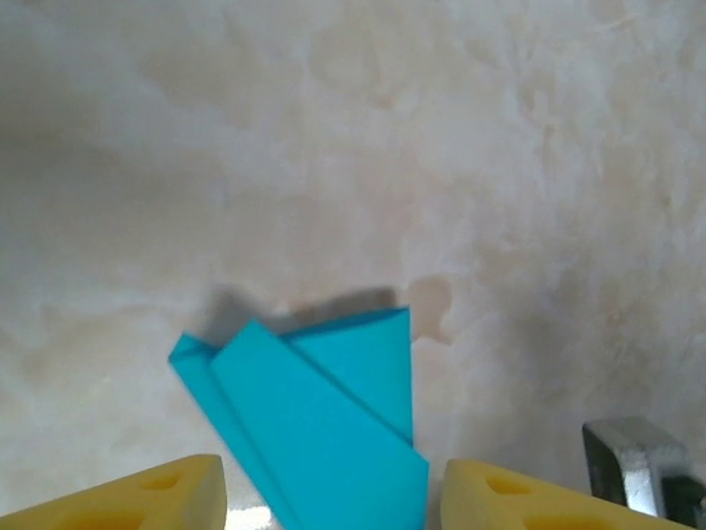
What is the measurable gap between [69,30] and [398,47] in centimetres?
10.7

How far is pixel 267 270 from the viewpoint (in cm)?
16.5

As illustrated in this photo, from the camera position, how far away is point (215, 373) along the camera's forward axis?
148 mm

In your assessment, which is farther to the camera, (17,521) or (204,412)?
(204,412)

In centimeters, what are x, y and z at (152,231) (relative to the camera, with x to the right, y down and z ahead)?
(-5.3, -0.9, 14.1)

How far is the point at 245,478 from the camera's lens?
0.164 metres

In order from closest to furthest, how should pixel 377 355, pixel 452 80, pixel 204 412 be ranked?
pixel 204 412, pixel 377 355, pixel 452 80

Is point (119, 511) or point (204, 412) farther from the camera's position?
point (204, 412)

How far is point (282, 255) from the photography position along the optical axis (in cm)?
16.7

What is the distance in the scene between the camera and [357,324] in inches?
6.99

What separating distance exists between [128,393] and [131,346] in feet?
0.041

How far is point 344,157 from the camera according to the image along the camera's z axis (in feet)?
0.591

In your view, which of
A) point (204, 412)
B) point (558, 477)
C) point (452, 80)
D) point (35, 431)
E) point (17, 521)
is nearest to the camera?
point (17, 521)

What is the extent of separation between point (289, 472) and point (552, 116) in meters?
0.195

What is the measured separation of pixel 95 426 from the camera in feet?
0.443

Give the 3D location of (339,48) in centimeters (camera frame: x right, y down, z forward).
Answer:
(-0.5, -6.9, 17.6)

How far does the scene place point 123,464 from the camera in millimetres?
140

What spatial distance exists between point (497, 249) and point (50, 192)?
0.173 m

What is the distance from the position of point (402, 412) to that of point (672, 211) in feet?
0.826

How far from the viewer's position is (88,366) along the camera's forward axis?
0.133m

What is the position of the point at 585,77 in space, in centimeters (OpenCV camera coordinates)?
(11.3, -9.1, 27.0)

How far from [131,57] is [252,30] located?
3.7 centimetres

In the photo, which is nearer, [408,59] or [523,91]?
[408,59]
